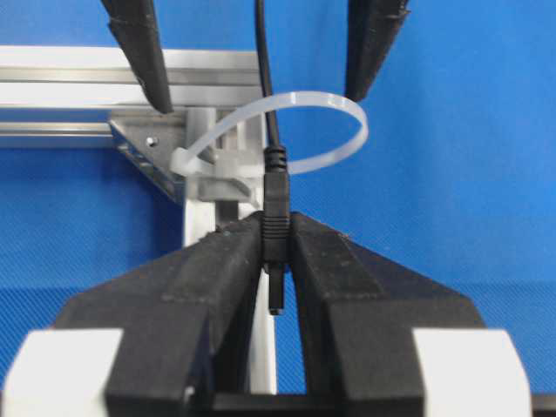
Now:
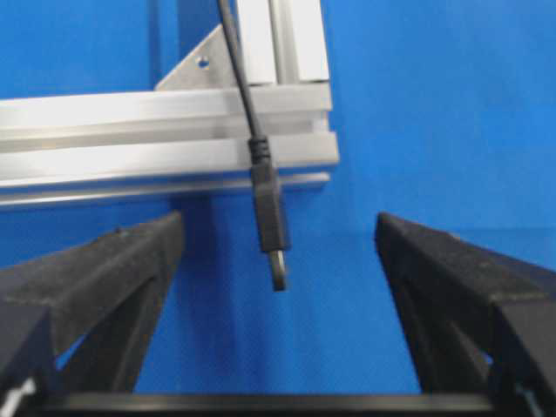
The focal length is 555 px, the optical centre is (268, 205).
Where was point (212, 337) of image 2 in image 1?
out of view
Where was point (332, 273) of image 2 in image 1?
out of view
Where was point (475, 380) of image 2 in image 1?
on the gripper
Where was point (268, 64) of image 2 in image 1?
out of view
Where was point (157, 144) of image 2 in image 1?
out of view
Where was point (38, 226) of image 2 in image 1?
out of view
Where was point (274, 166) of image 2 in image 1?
moved
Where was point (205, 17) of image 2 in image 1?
out of view
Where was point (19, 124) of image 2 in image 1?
out of view
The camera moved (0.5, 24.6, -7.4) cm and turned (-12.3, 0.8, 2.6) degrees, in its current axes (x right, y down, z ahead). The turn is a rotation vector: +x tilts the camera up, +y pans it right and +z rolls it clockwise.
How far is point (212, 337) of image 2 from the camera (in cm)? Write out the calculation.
Match in image 1: out of view, so can't triangulate
Depth by eye ~ 18.0 cm
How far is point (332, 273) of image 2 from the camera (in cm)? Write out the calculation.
Match in image 1: out of view, so can't triangulate
Depth by eye ~ 19.0 cm
